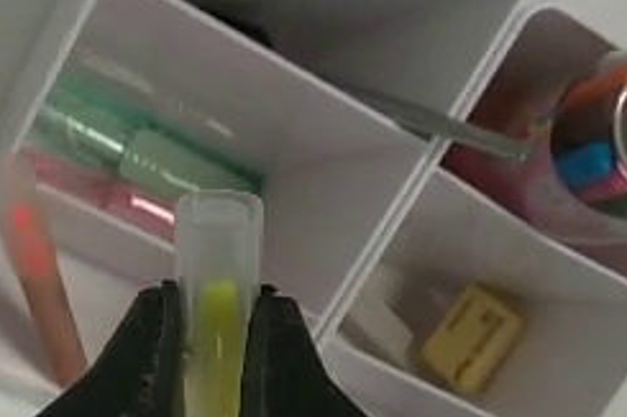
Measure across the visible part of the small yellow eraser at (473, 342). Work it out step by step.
Real size ≈ 2.3 cm
Opposite edges: (444, 320), (499, 362)
Apparent size = √((499 - 444)² + (362 - 320)²) = 69 px
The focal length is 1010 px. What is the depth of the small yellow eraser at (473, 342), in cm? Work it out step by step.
Distance = focal length · real size / apparent size = 1010 · 2.3 / 69 = 33.7 cm
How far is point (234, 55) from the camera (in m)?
0.250
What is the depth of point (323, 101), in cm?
25.8
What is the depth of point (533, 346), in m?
0.338
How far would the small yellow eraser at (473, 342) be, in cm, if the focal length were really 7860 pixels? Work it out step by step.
Distance = focal length · real size / apparent size = 7860 · 2.3 / 69 = 262.0 cm
